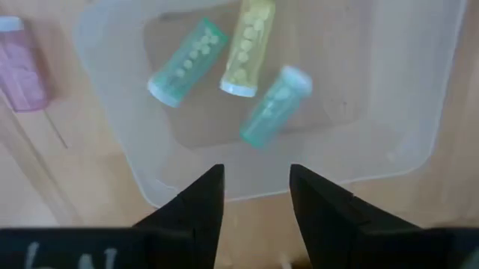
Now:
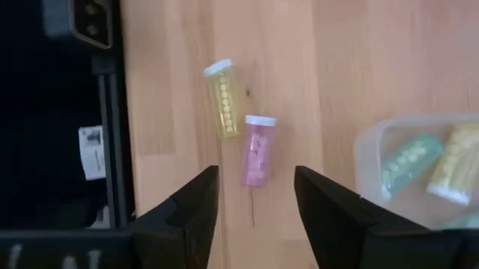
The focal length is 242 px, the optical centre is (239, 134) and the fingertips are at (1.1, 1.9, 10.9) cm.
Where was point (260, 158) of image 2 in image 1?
[33, 74]
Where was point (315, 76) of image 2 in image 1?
out of view
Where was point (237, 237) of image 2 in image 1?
[54, 160]
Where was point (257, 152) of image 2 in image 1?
[25, 68]
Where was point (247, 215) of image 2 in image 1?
[53, 138]
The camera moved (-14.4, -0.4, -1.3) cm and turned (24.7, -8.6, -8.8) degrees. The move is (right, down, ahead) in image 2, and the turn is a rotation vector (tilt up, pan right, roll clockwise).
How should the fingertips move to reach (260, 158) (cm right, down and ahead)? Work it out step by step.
Match in image 1: (33, 74)
Lens distortion: small
Corrected for the turn = (33, 74) rotated by (-24.7, 8.6, 8.8) degrees = (97, 156)
Shift in x = 97 - 260 = -163 px
Pixels from centre = 97 - 239 = -142 px
Depth = (focal length × move right - pixels from centre × move ahead) / shift = (242 × (-14.4) - (-142) × (-1.3)) / (-163) = (-3484.8 - 184.6) / (-163) = -3669.4 / (-163) = 22.5 cm
Right of the camera = (x - centre x) × depth / focal length = (260 - 239) × 22.5 / 242 = 2.0 cm
Down from the camera = (y - centre y) × depth / focal length = (158 - 134) × 22.5 / 242 = 2.2 cm
From the fingertips = (right, down, depth) - fingertips = (2.0, 2.2, 22.5) - (1.1, 1.9, 10.9) = (0.9, 0.3, 11.6) cm
Between the fingers? no
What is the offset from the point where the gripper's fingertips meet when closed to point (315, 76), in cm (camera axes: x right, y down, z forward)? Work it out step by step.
Match in image 1: out of view, so can't triangulate
Depth by eye ≈ 21.9 cm
Right of the camera = (x - centre x) × depth / focal length = (315 - 239) × 21.9 / 242 = 6.9 cm
Down from the camera = (y - centre y) × depth / focal length = (76 - 134) × 21.9 / 242 = -5.2 cm
From the fingertips = (right, down, depth) - fingertips = (6.9, -5.2, 21.9) - (1.1, 1.9, 10.9) = (5.8, -7.1, 11.0) cm
Between the fingers? no
